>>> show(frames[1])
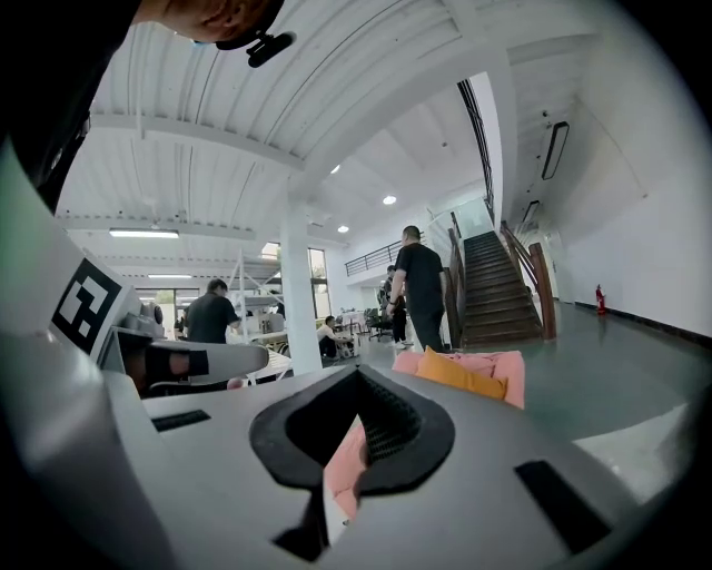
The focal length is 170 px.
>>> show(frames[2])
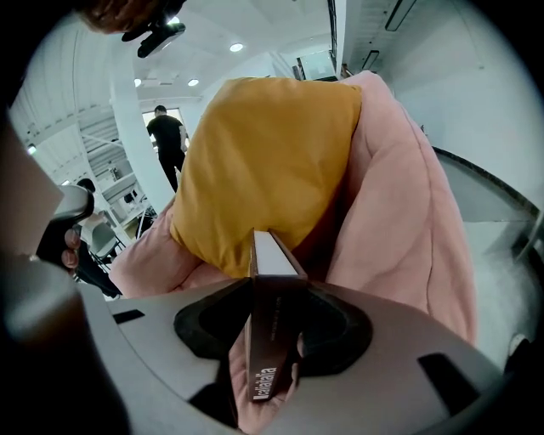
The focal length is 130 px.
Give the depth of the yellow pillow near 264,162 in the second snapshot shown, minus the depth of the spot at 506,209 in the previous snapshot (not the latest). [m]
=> -2.43 metres
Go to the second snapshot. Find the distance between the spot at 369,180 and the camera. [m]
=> 0.14 metres
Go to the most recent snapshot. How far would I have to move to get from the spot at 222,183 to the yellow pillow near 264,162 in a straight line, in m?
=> 0.08 metres
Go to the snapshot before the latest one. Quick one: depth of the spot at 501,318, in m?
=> 2.18 metres
